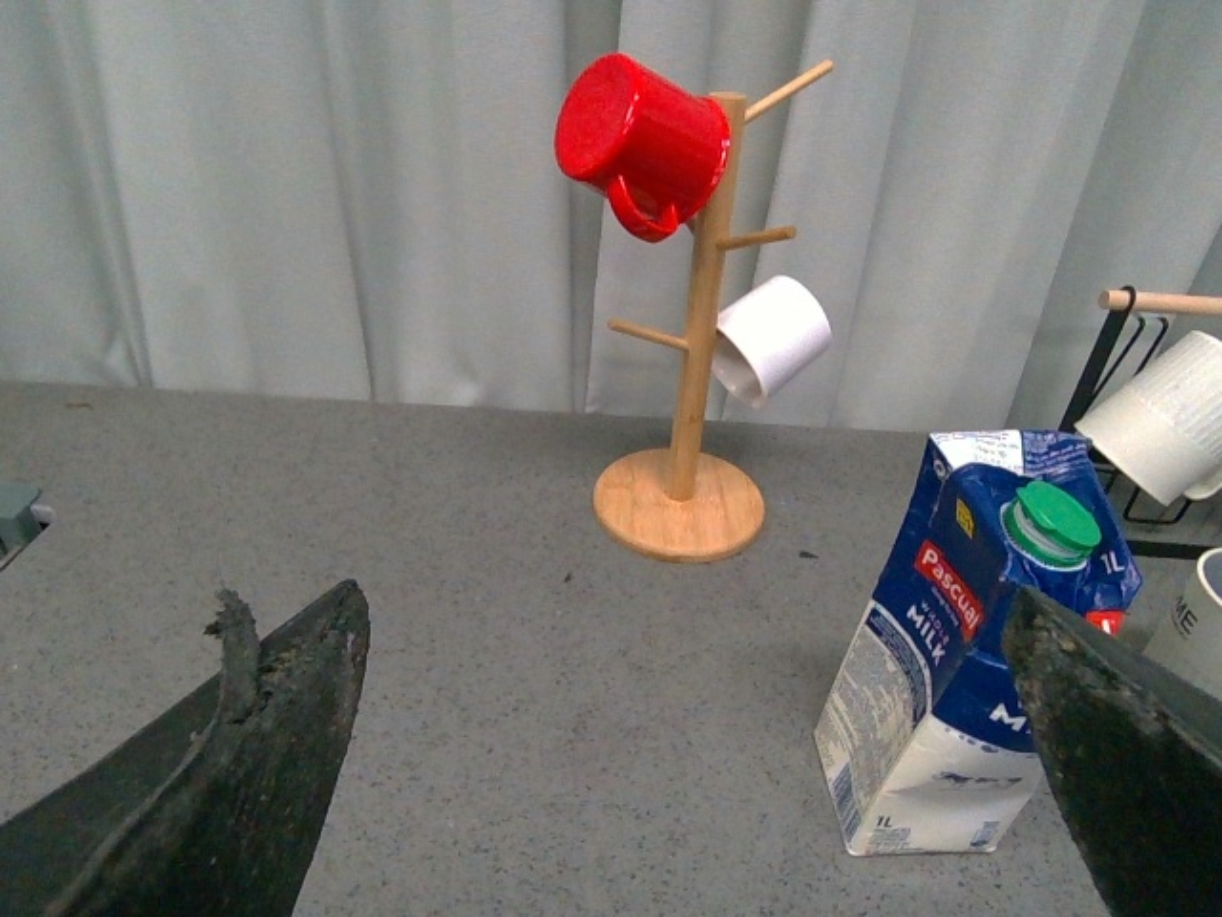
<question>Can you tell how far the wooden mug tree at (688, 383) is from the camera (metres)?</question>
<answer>0.515 m</answer>
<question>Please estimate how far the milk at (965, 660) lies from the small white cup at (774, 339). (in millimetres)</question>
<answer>267 mm</answer>
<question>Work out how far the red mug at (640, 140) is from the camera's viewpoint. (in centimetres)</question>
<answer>37.6 cm</answer>
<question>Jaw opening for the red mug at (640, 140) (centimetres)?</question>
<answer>9.3 cm</answer>
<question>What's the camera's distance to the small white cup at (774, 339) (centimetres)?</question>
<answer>49.6 cm</answer>
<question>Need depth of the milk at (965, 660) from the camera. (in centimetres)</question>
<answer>28.0 cm</answer>
